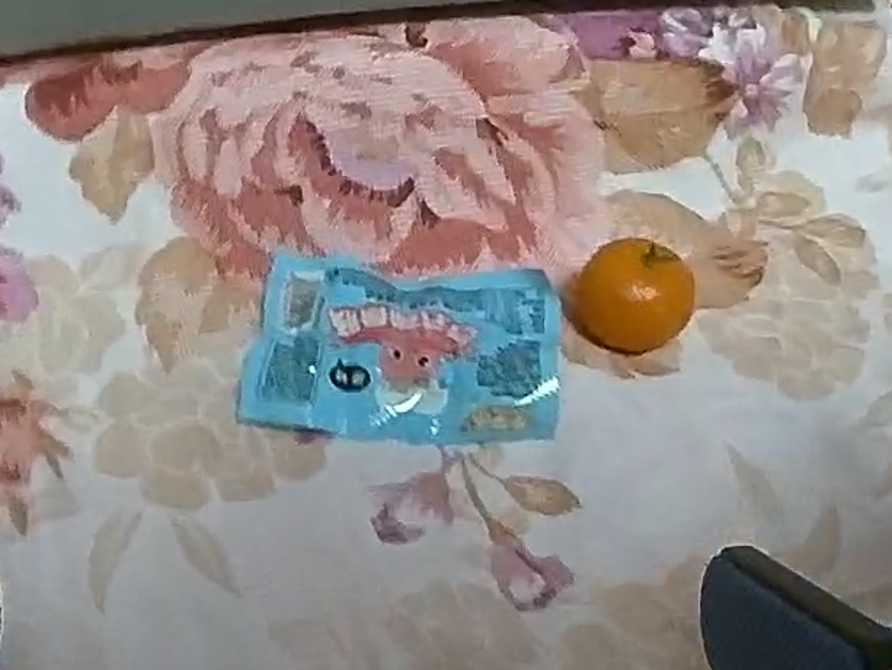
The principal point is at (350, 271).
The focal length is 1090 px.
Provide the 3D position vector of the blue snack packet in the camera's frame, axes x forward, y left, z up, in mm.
(309, -25, -18)
